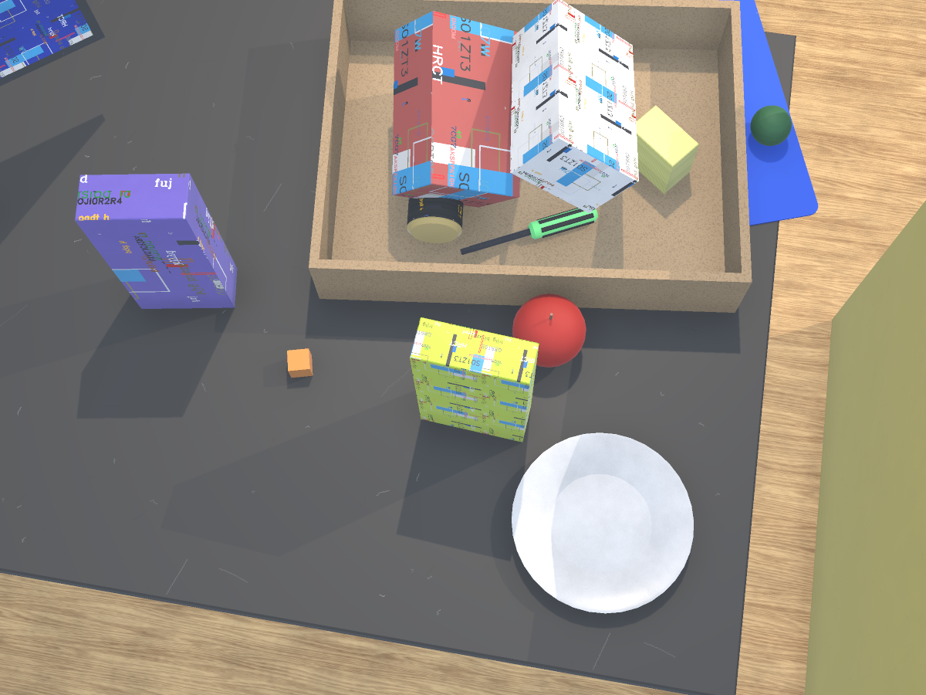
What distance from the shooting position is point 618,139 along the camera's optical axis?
1.03m

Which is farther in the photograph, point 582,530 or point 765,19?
point 765,19

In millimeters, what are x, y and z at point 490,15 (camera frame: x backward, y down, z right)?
(-1173, -333, 28)

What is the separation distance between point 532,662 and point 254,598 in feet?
0.83

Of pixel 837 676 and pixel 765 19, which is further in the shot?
pixel 765 19

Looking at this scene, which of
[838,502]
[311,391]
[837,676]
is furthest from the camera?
[838,502]

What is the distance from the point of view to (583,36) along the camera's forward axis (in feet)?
3.47

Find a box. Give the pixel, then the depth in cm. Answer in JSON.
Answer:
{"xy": [453, 111], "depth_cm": 105.7}

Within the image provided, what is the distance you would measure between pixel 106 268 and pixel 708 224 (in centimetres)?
59.3

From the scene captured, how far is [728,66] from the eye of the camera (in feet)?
3.76

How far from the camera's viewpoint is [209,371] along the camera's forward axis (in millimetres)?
1109

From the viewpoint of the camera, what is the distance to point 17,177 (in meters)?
1.18

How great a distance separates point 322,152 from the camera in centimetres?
109.8

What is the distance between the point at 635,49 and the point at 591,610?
57.9cm

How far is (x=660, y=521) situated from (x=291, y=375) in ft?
1.20

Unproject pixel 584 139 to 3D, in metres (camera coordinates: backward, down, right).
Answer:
(-1.001, -0.178, 0.104)

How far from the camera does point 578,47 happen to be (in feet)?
3.43

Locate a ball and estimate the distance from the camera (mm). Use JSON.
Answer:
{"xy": [771, 125], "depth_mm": 1143}

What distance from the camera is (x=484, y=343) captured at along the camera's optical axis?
0.93 m
